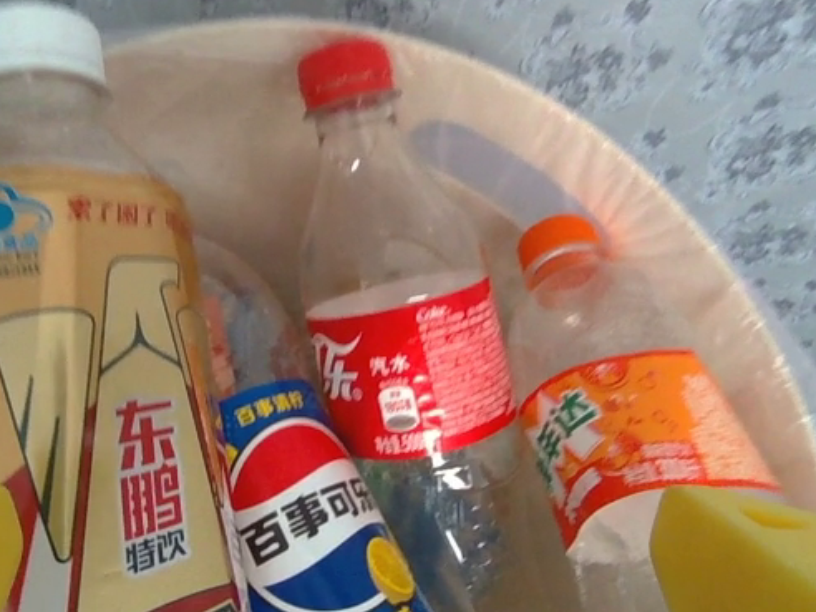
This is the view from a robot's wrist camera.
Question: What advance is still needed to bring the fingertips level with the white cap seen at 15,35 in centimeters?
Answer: Around 10.4 cm

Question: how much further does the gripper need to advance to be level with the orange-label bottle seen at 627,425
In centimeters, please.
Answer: Around 7.5 cm

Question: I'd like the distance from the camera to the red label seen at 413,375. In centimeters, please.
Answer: Around 18.8 cm

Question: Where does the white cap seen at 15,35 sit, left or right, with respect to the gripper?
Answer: Left

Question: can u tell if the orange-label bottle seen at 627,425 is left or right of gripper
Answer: Right

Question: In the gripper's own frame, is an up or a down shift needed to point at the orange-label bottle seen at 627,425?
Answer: Down

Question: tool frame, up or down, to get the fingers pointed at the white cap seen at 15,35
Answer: Up

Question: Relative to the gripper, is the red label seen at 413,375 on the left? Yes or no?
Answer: No

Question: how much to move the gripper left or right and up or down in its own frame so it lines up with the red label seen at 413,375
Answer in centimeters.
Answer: 2.3 cm right, 3.5 cm down

